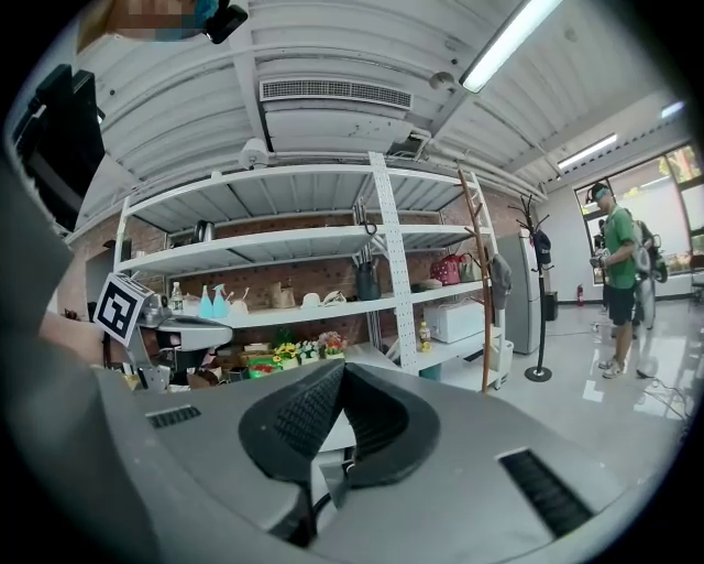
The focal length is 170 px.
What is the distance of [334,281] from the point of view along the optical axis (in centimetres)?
151.7

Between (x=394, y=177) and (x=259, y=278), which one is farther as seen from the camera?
(x=259, y=278)

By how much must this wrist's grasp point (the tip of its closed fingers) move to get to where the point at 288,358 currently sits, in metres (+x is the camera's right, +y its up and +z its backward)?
(-0.389, -0.467, -0.923)

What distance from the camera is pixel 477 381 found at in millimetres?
1083

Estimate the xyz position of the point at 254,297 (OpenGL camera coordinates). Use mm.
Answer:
(-839, -150, -1388)

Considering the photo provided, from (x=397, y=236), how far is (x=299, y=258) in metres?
0.85

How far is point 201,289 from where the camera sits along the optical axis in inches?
50.28

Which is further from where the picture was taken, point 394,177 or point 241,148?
point 241,148

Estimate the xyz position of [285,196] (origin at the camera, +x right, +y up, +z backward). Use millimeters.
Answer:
(-474, 647, -1150)

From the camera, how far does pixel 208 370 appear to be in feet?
2.52

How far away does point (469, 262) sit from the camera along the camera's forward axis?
3.791 feet

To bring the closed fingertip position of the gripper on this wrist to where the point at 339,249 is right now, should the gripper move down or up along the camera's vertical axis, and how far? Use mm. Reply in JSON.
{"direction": "up", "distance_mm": 299}

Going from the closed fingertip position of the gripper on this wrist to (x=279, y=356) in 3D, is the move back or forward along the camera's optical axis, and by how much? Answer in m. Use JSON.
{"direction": "forward", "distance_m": 0.887}

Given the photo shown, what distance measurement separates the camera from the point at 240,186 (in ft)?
2.97

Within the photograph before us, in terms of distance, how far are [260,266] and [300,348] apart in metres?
0.84

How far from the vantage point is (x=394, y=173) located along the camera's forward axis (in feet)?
3.20

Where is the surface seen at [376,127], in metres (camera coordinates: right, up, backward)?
(0.271, 1.431, -1.209)

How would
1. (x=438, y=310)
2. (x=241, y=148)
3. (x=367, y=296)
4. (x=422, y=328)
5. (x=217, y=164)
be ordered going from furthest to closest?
(x=241, y=148) → (x=217, y=164) → (x=438, y=310) → (x=422, y=328) → (x=367, y=296)

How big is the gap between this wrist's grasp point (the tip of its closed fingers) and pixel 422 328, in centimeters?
109.5

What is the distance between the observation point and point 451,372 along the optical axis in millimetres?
1321

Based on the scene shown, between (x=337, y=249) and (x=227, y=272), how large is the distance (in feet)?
3.42

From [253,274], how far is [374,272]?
110.6 centimetres

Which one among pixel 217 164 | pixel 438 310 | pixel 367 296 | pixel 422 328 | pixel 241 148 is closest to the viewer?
pixel 367 296

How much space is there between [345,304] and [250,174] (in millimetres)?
934

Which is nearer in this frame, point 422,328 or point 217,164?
point 422,328

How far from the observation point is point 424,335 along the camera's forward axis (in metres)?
1.03

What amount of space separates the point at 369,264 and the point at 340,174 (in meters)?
0.63
